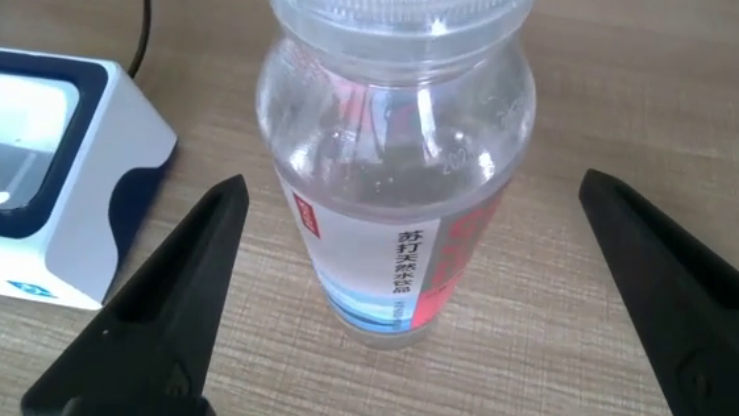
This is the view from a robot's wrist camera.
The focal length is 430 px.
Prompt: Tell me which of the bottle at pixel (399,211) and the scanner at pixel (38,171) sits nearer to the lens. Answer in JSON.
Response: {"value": "bottle"}

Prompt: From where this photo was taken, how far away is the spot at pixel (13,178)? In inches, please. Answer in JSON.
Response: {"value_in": 7.7}

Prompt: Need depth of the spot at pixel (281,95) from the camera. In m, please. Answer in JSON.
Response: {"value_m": 0.073}

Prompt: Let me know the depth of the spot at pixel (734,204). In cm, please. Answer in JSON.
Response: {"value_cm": 23.6}

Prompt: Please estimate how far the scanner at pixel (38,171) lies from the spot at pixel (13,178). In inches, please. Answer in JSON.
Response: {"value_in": 0.5}

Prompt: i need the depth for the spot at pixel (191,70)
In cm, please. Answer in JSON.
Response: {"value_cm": 29.8}

